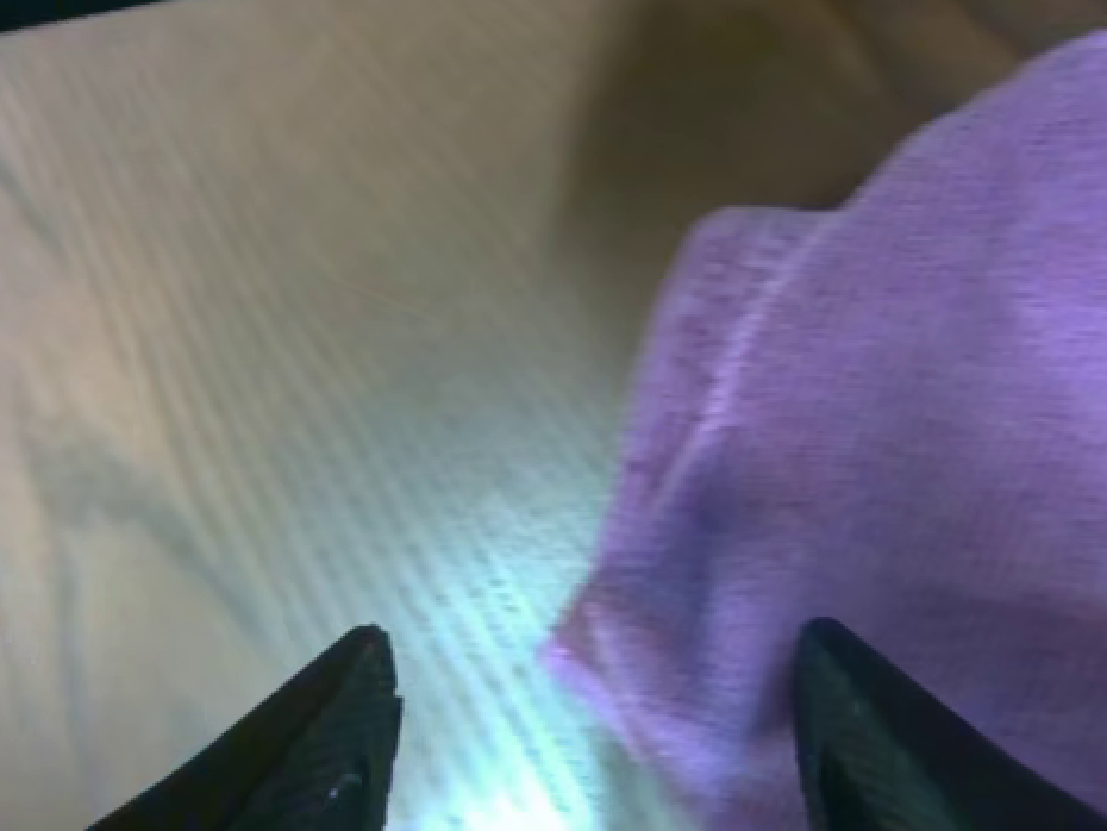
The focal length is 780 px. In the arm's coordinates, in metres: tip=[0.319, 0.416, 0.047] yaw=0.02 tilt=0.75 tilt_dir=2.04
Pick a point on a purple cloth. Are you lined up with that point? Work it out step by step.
Purple cloth: pixel (986, 446)
Spot straight below the gripper: (691, 648)
Error right in the image ≈ 0.050 m
Error up in the image ≈ 0.029 m
Image right, in the arm's axes = (cos(yaw), sin(yaw)) = (cos(0.02), sin(0.02)) = (1.000, 0.020)
Image up, in the arm's axes = (-sin(yaw), cos(yaw)) = (-0.020, 1.000)
Move = error right · image right + error up · image up = 0.050 · (1.000, 0.020) + 0.029 · (-0.020, 1.000) = (0.049, 0.030) m
Target = tip + move = (0.319, 0.416) + (0.049, 0.030) = (0.368, 0.446) m
Length of the move = √(0.049² + 0.030²) = 0.057 m
Lined up (within 0.02 m)? 0.057 ≥ 0.02, so no
